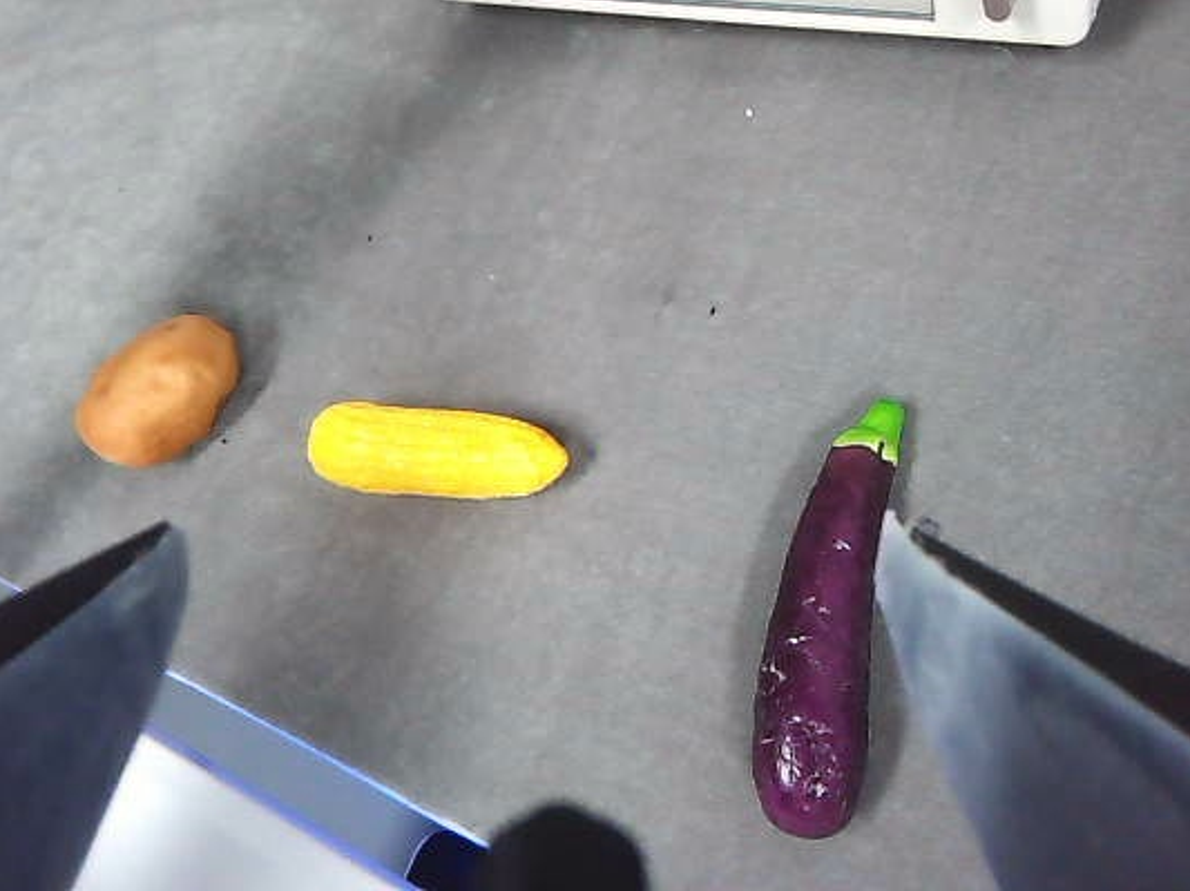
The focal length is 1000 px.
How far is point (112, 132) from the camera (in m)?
0.711
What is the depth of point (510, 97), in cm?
58.6
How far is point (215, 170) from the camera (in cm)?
65.6
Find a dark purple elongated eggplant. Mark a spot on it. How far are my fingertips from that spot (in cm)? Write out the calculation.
Where the fingertips would meet: pixel (555, 593), depth ≈ 12.3 cm
Dark purple elongated eggplant: pixel (833, 610), depth ≈ 36.8 cm
Ahead = object depth - fingertip depth = 36.8 - 12.3 = 24.5 cm
Right of the fingertips ≈ 10.3 cm
Down from the fingertips ≈ 6.5 cm
Distance = √(ahead² + right² + down²) = √(24.5² + 10.3² + 6.5²) = 27.4 cm
